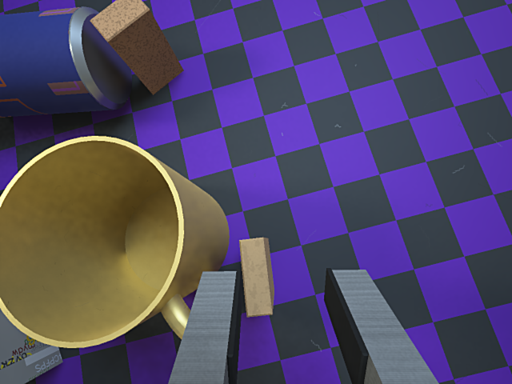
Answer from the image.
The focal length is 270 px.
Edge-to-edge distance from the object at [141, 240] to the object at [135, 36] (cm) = 8 centimeters
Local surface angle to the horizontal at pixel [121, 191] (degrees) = 90 degrees
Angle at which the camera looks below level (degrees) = 79 degrees
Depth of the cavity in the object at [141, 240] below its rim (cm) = 9 centimeters
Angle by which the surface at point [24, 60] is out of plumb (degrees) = 60 degrees
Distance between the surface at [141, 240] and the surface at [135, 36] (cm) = 14 centimeters
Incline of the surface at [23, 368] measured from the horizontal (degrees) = 90 degrees
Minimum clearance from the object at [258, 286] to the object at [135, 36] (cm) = 14 centimeters
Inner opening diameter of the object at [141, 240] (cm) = 8 centimeters
